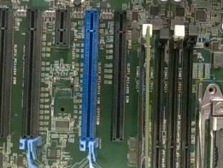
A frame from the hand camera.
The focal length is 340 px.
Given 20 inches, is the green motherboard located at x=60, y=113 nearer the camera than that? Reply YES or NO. YES
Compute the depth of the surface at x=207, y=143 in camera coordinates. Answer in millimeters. It's roughly 242 millimeters from the lens.
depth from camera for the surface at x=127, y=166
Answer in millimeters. Looks like 245 millimeters.
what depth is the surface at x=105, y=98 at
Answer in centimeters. 24.6 centimeters from the camera.
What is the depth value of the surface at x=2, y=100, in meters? Approximately 0.240 meters.
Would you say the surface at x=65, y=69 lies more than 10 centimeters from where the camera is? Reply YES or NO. YES
